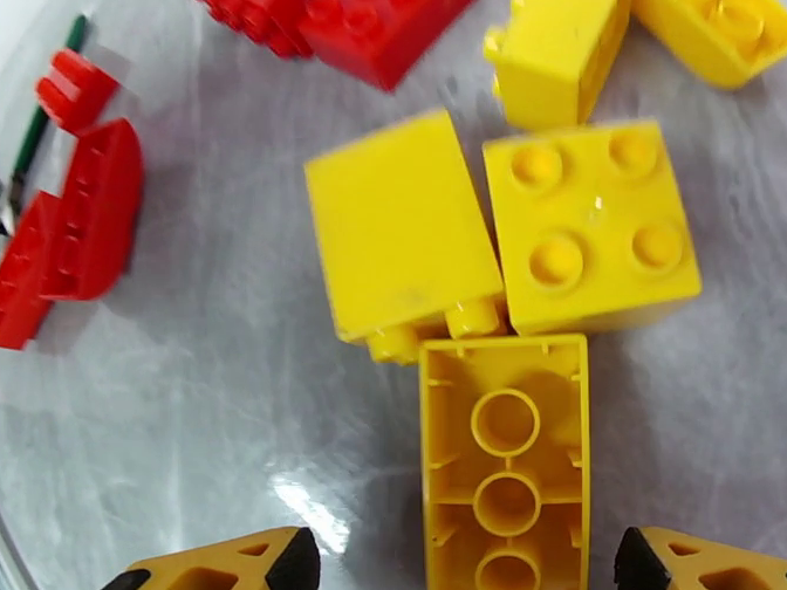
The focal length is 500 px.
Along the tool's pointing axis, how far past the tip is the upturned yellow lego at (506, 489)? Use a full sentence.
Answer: Moving straight along its axis, the tool tip reaches the level of the upturned yellow lego at (506, 489) after 8 mm.
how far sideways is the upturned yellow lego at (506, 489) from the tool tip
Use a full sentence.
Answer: The sideways correction needed to align the end effector with the upturned yellow lego at (506, 489) is 6 mm right.
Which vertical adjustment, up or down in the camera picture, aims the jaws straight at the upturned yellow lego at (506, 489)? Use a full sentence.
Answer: For the fingers to point right at the upturned yellow lego at (506, 489), the wrist-cam view says move up.
